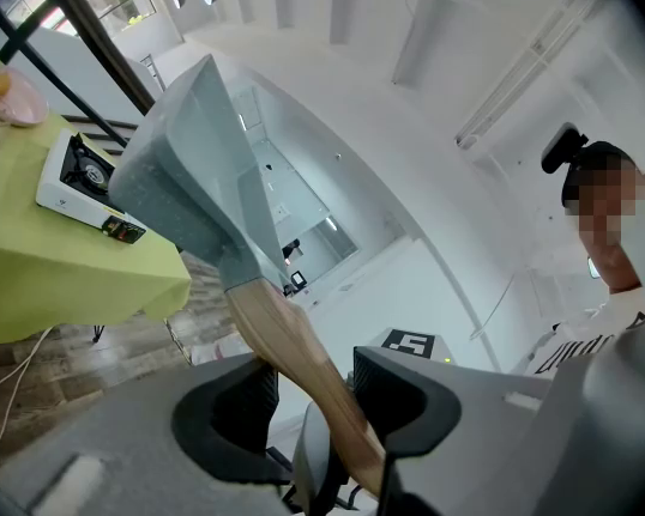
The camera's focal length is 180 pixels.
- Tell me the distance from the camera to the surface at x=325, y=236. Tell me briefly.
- The surface at x=325, y=236 sits about 6.92 m away.
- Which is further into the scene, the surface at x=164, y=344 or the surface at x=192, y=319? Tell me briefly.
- The surface at x=192, y=319 is the more distant one.
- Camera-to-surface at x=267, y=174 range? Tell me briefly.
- Somewhere near 3.75 m.
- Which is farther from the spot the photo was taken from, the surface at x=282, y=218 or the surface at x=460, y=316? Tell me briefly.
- Probably the surface at x=282, y=218.
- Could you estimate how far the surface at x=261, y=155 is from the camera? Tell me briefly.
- Roughly 3.84 m.
